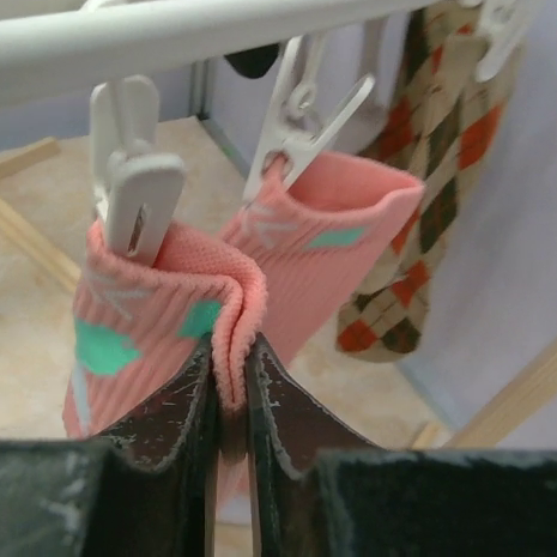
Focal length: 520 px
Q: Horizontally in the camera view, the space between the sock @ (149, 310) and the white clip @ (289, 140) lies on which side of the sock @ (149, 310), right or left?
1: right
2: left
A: 1
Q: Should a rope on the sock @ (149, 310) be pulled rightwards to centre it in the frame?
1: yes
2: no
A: 1
